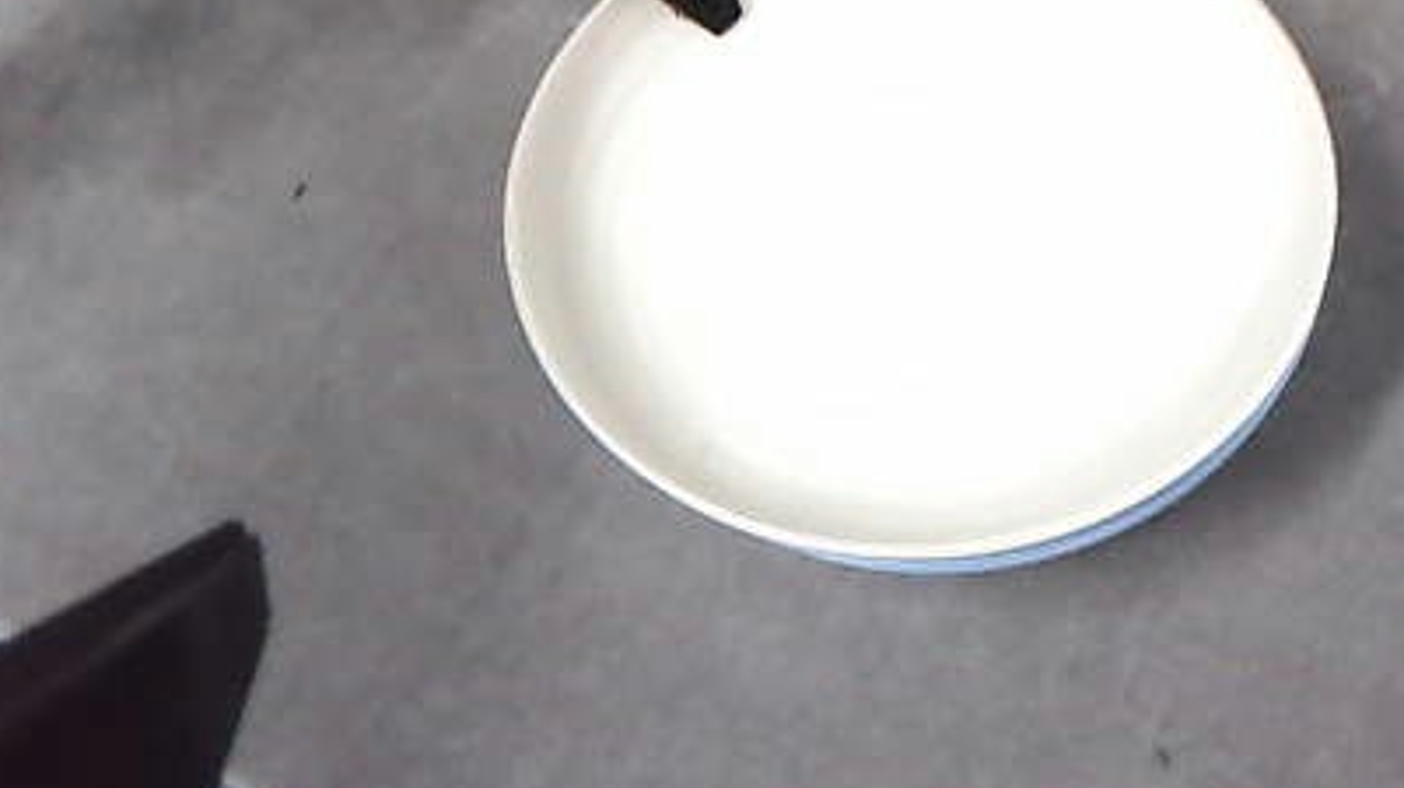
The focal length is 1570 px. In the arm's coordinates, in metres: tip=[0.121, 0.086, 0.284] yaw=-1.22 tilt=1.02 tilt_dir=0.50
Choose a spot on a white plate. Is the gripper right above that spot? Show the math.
White plate: at (922, 215)
Spot straight below the gripper: below the picture
Gap right in the picture ≈ -0.033 m
Gap up in the picture ≈ 0.205 m
Picture right, in the arm's axes = (cos(yaw), sin(yaw)) = (cos(-1.22), sin(-1.22)) = (0.344, -0.939)
Picture up, in the arm's axes = (-sin(yaw), cos(yaw)) = (0.939, 0.344)
Move = gap right * picture right + gap up * picture up = -0.033 * (0.344, -0.939) + 0.205 * (0.939, 0.344) = (0.181, 0.102) m
New position = tip + move = (0.121, 0.086) + (0.181, 0.102) = (0.302, 0.188) m
Length of the move = sqrt(0.181^2 + 0.102^2) = 0.208 m
Lined up (within 0.02 m)? 0.208 >= 0.02, so no
